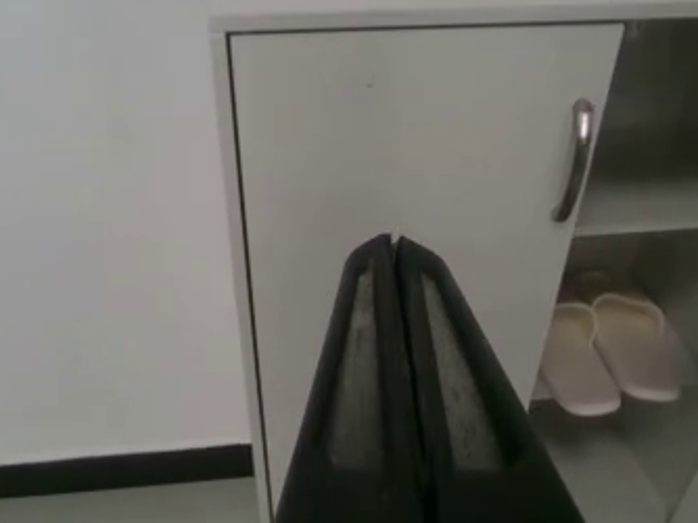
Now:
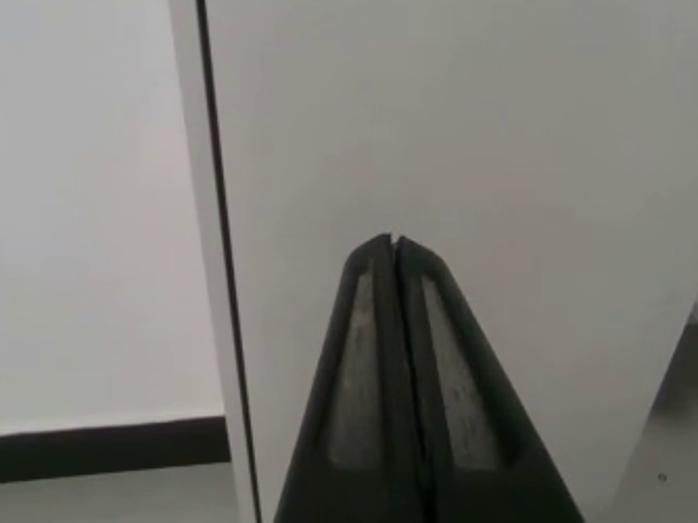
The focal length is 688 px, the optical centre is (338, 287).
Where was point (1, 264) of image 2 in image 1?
[93, 341]
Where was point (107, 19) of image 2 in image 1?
[179, 194]
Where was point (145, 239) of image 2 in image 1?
[194, 324]
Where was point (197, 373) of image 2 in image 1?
[226, 412]
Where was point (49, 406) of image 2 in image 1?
[117, 436]
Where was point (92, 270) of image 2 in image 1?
[156, 345]
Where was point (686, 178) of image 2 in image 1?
[514, 344]
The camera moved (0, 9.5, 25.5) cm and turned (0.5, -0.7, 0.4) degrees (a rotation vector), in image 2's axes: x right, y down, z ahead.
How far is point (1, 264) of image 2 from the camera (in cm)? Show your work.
Match in image 1: (93, 341)
Lens distortion: small
With the camera's turn undone = (93, 341) rotated by (-0.5, 0.7, -0.4) degrees = (103, 348)
Shift in x = 103 - 1 = 102 px
Pixels from centre = 103 - 338 = -235 px
Depth = (focal length * move right - pixels from centre * move ahead) / shift = (688 * 0 - (-235) * 25.5) / 102 = (0 - (-5992.5)) / 102 = 5992.5 / 102 = 58.8 cm
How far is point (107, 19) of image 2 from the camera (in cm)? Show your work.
Match in image 1: (179, 194)
Lens distortion: small
With the camera's turn undone = (179, 194) rotated by (-0.5, 0.7, -0.4) degrees = (187, 201)
Shift in y = 201 - 19 = 182 px
Pixels from centre = 201 - 287 = -86 px
Depth = (focal length * move down - pixels from centre * move ahead) / shift = (688 * 9.5 - (-86) * 25.5) / 182 = (6536 - (-2193)) / 182 = 8729 / 182 = 48.0 cm
